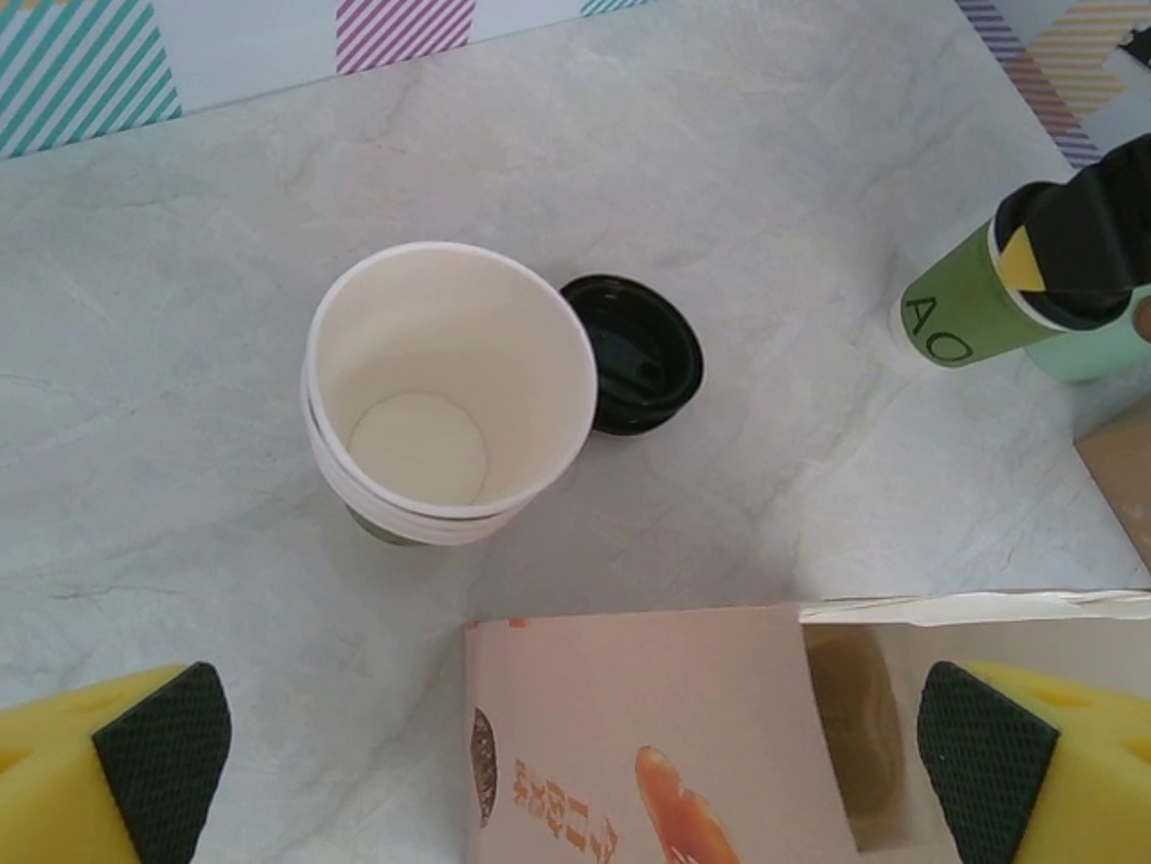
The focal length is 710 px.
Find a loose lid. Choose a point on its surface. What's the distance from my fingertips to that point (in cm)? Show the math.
Where the fingertips would meet: pixel (571, 701), depth ~ 9.3 cm
Loose lid: pixel (639, 351), depth ~ 39.4 cm
Forward = object depth - fingertip depth = 39.4 - 9.3 = 30.1 cm
Right of the fingertips ~ 4.0 cm
Down from the fingertips ~ -8.1 cm
Total distance = sqrt(forward**2 + right**2 + down**2) = sqrt(30.1**2 + 4.0**2 + (-8.1)**2) = 31.4 cm
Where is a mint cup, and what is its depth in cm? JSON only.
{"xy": [1101, 348], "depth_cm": 47.8}
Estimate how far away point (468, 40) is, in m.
0.441
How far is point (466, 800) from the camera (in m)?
0.321
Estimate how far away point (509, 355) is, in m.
0.265
